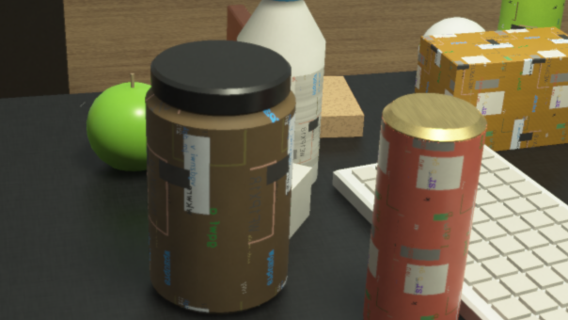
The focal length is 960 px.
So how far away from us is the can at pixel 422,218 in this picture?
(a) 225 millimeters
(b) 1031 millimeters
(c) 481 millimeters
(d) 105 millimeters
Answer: c
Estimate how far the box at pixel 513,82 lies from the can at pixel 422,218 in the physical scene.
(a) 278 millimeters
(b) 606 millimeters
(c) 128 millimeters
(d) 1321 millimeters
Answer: a
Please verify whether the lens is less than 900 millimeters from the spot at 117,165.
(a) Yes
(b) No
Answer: a
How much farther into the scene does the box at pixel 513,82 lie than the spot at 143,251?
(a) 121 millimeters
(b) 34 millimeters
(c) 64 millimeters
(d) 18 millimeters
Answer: a
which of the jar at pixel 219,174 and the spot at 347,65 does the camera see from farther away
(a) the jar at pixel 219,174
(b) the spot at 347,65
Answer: b
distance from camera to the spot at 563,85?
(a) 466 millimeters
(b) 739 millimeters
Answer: b
